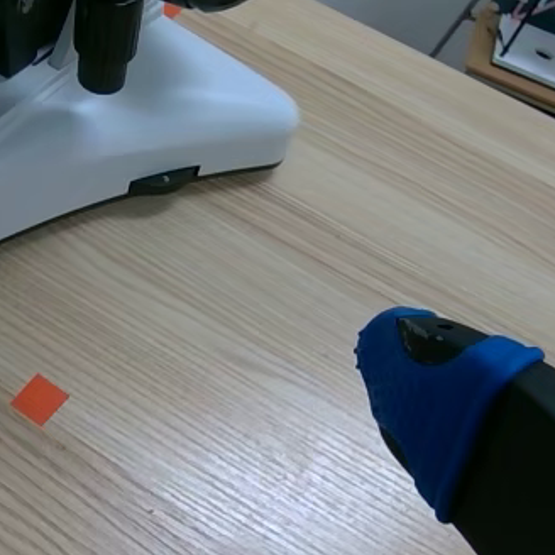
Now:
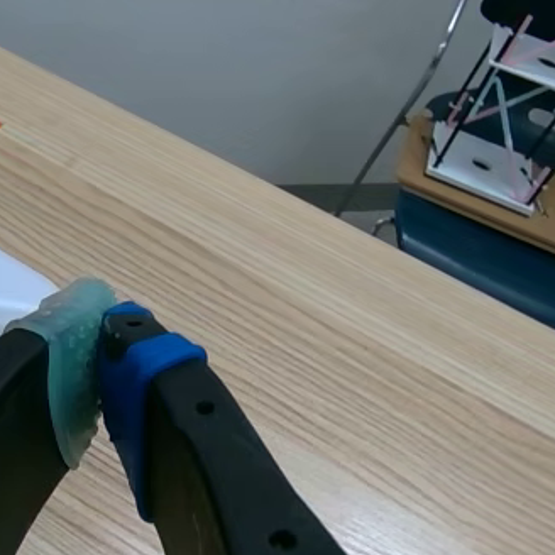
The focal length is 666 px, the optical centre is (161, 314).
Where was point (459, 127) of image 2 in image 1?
[525, 19]
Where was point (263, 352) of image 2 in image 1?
[415, 159]
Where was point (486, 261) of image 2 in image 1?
hidden
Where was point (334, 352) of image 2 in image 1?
[465, 162]
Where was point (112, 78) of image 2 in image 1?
out of view
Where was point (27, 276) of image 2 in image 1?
[275, 90]
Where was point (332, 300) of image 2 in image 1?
[460, 128]
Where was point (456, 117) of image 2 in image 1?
[522, 9]
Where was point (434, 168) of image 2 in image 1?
[500, 57]
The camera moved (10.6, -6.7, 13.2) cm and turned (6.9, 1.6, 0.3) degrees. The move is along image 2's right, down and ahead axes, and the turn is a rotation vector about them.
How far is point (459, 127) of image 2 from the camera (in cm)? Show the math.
Same point in image 1: (525, 19)
Lens distortion: too large to triangulate
Depth by eye ≈ 94.9 cm
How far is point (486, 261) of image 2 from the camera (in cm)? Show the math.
Same point in image 1: hidden, so can't triangulate
Depth by eye ≈ 85.6 cm
